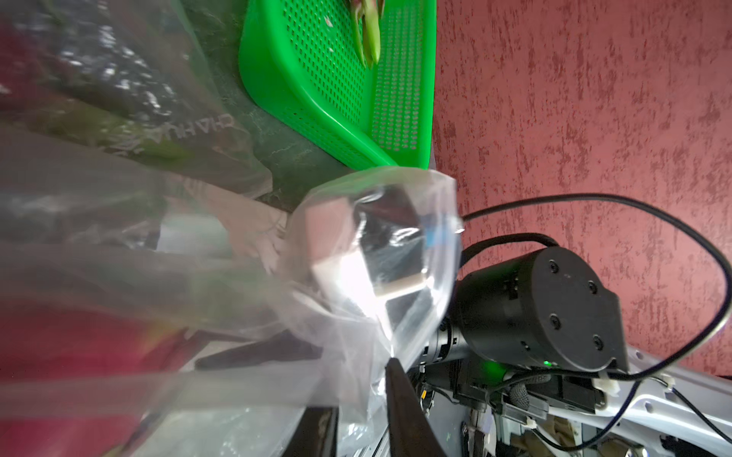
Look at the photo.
- In terms of distance from the camera, by what margin does the spot at pixel (618,139) exceed the spot at pixel (291,17) in m? Roughly is fine. Format: JSON
- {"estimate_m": 0.23}
- In terms of distance from the camera, by what margin does the spot at pixel (585,174) exceed the spot at pixel (117,35) in m? Roughly is fine. Format: JSON
- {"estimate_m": 0.44}
- In terms of distance from the camera, by what margin does the spot at pixel (625,261) exceed the spot at pixel (499,280) in m? Roughly is fine. Format: JSON
- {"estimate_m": 0.41}
- Report the depth value at the spot at pixel (426,58). Give it in m. Roughly is fine. Format: JSON
- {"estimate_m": 0.37}
- Give an estimate of the distance between the spot at pixel (291,17) and the spot at pixel (499,280). Give it in m. Roughly is fine. Format: JSON
- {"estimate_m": 0.33}
- Measure how far the spot at pixel (117,35) and the spot at pixel (618,139) are from each other. Give it in m. Roughly is fine. Format: JSON
- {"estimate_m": 0.75}
- Q: distance between the spot at pixel (585,174) and the spot at pixel (625,261) in m? Roughly is fine. Format: JSON
- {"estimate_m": 0.20}
